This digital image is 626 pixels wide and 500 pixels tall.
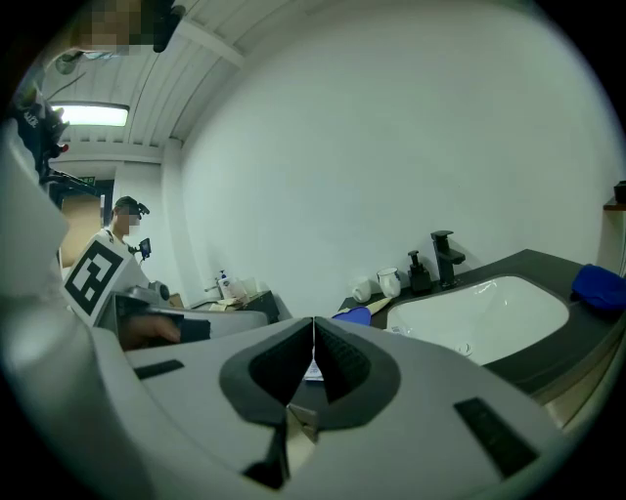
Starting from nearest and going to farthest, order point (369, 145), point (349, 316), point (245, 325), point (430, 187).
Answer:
point (245, 325), point (349, 316), point (430, 187), point (369, 145)

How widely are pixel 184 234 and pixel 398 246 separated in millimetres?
1795

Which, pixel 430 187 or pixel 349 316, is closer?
pixel 349 316

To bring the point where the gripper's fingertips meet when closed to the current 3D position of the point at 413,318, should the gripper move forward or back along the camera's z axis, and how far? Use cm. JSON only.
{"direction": "forward", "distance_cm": 22.7}

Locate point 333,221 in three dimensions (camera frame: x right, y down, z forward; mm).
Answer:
(79, -110, 592)

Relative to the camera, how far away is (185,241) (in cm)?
122.5

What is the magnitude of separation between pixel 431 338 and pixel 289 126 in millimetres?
967

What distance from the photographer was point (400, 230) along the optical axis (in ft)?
1.589

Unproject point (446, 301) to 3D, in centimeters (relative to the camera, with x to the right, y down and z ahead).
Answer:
(38.6, 15.5, 32.9)

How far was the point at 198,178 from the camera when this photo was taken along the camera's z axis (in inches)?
42.01

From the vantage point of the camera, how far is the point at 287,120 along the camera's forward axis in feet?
2.005

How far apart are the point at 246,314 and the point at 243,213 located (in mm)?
838

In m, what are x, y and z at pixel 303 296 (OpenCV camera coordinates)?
(-0.049, 0.240, 0.711)

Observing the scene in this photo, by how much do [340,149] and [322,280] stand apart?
1.852 ft

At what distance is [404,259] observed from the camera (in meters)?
0.491

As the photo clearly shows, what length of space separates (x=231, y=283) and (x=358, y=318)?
83.6cm

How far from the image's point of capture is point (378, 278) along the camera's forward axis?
1.791 feet

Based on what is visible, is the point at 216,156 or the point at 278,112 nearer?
the point at 278,112

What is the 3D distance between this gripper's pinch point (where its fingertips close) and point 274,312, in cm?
74.4

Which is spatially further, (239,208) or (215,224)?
(215,224)

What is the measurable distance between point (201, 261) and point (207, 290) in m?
0.431

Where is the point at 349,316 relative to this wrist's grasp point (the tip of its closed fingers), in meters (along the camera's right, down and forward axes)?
(0.101, 0.126, 0.251)

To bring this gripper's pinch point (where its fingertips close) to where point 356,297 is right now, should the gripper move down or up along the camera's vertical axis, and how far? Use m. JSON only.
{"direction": "down", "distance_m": 0.123}

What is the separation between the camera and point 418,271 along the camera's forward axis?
17.09 inches

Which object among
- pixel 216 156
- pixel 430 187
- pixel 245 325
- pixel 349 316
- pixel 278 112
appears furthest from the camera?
pixel 216 156

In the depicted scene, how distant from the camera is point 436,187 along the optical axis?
1.322 ft

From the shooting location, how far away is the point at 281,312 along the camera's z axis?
793mm
